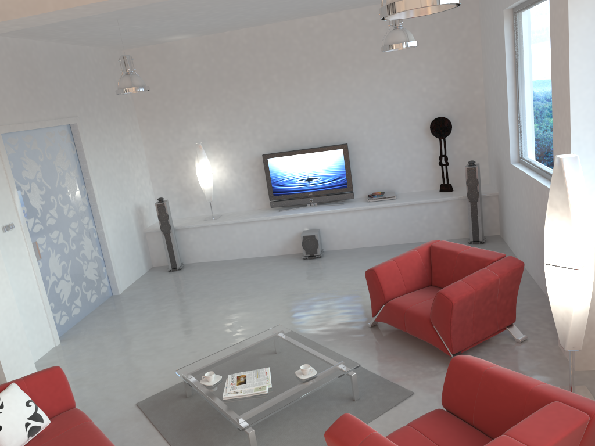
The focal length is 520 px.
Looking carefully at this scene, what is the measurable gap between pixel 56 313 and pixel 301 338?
3.35 m

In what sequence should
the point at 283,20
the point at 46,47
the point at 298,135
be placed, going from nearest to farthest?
the point at 46,47 → the point at 283,20 → the point at 298,135

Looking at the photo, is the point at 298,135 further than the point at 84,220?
Yes

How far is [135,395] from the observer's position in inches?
185

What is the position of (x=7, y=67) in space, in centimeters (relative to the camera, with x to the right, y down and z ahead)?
(-322, -173, 572)

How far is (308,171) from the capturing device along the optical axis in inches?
319

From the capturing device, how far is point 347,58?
781 centimetres

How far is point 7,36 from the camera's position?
5724mm

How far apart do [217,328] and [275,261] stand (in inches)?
88.3

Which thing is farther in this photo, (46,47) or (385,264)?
(46,47)

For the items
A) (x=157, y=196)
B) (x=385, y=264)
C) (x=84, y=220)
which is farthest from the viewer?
(x=157, y=196)

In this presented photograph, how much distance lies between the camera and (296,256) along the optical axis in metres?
7.99

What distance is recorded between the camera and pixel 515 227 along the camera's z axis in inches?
257

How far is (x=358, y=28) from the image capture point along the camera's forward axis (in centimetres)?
767

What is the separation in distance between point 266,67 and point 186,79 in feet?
4.37

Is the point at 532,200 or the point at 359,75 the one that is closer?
the point at 532,200

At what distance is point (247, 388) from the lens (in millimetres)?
3910

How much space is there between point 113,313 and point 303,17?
503 centimetres

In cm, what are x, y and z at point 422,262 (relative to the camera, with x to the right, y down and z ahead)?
(126, 40, 520)

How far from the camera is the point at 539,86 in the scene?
533 cm

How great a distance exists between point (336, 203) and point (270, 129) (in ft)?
5.22

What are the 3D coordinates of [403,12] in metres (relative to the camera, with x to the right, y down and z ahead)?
(0.54, -1.07, 2.61)

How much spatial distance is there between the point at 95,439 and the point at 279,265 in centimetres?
446
